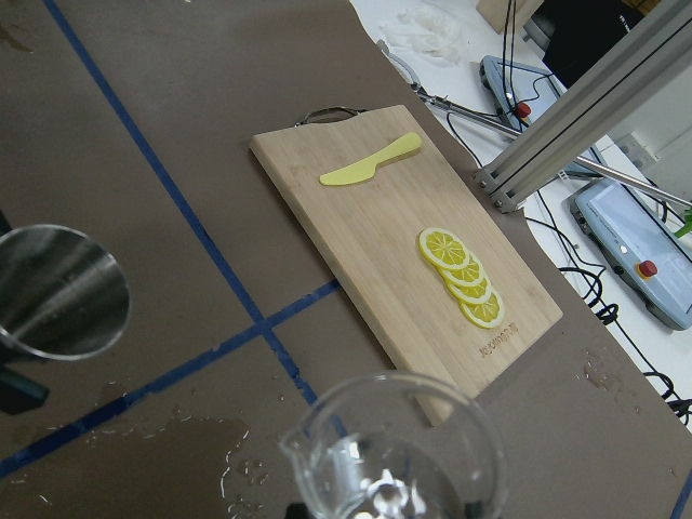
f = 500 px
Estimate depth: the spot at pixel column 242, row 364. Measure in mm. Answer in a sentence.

Its depth is about 396 millimeters.

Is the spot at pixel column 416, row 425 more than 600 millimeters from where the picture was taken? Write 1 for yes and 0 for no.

0

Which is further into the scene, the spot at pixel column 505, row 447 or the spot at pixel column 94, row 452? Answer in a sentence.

That would be the spot at pixel column 505, row 447.

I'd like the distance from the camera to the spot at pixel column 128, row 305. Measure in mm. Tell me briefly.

Maybe 193 millimeters.

